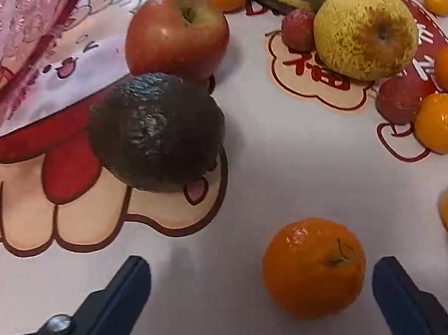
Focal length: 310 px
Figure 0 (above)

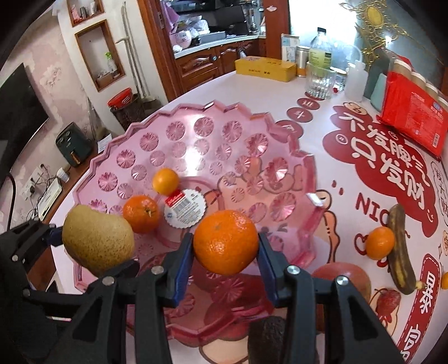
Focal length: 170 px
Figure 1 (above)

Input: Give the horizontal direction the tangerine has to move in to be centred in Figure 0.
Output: left
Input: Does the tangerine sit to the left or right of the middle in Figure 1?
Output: left
